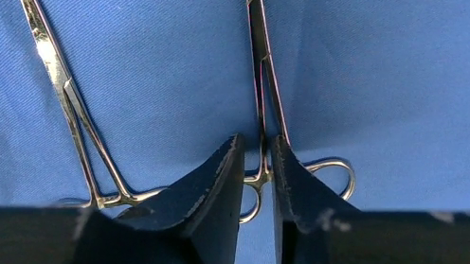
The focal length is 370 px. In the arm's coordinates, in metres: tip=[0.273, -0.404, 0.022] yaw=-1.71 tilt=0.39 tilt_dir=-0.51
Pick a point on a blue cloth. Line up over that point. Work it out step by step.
Blue cloth: at (424, 9)
Going straight down, the gripper lands at: (258, 141)
Offset right in the image ≈ 0.058 m
Offset up in the image ≈ 0.052 m
Image right, in the arm's axes = (cos(yaw), sin(yaw)) = (cos(-1.71), sin(-1.71)) = (-0.139, -0.990)
Image up, in the arm's axes = (-sin(yaw), cos(yaw)) = (0.990, -0.139)
Move = offset right × image right + offset up × image up = 0.058 × (-0.139, -0.990) + 0.052 × (0.990, -0.139) = (0.043, -0.065) m
New position = tip + move = (0.273, -0.404) + (0.043, -0.065) = (0.316, -0.469) m
Length of the move = √(0.043² + (-0.065)²) = 0.078 m
Already lined up (within 0.02 m)? 0.078 ≥ 0.02, so no
